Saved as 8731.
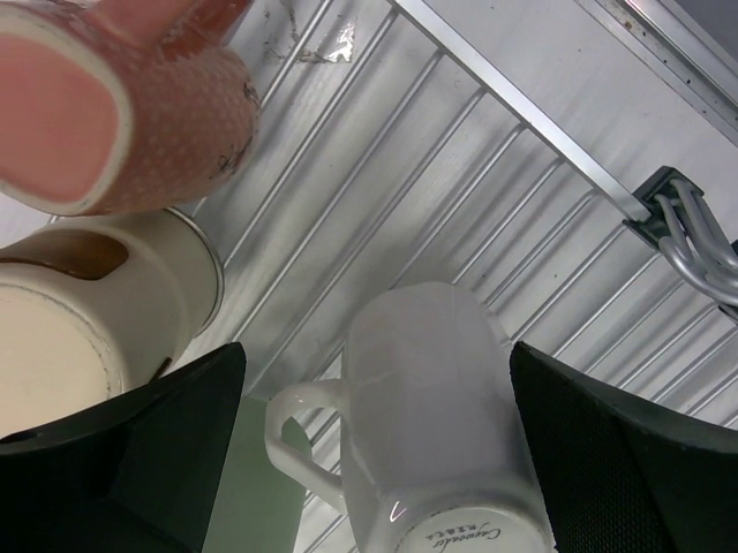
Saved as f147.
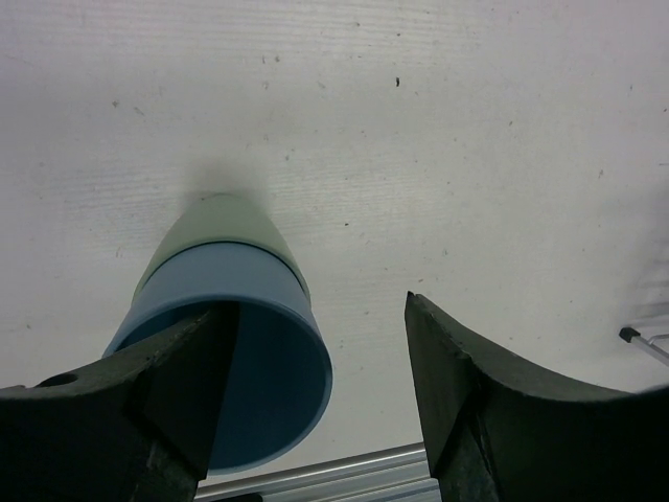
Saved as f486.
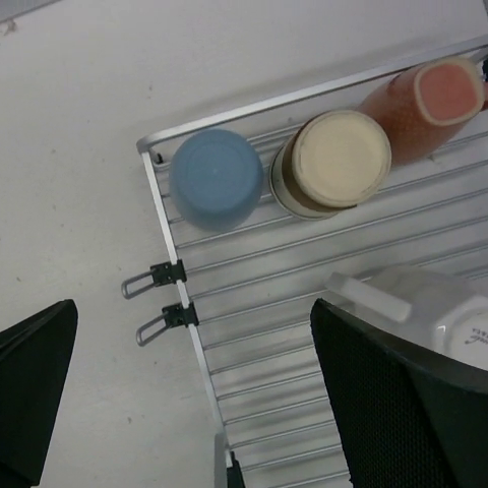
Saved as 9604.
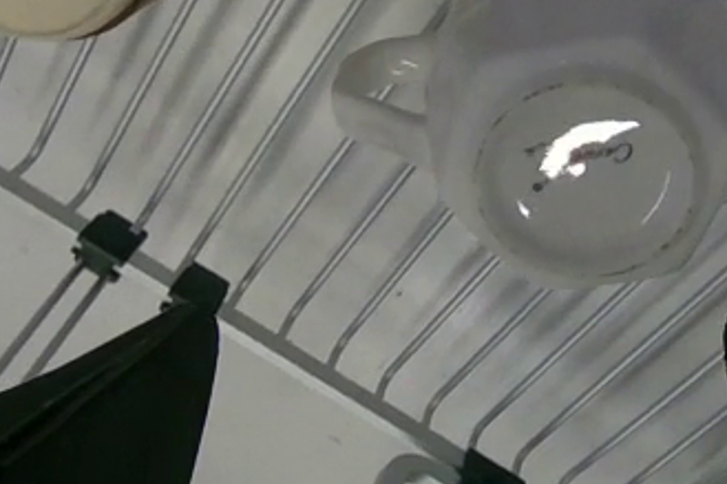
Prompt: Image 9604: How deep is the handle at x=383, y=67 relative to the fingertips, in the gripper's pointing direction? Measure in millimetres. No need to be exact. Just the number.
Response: 118

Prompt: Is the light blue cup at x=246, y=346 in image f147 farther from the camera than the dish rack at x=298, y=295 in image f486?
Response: no

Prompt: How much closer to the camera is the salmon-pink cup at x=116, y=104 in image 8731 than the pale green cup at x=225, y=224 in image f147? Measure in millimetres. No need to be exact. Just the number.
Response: 93

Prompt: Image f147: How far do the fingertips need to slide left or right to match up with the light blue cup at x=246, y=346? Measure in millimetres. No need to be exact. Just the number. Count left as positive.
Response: +39

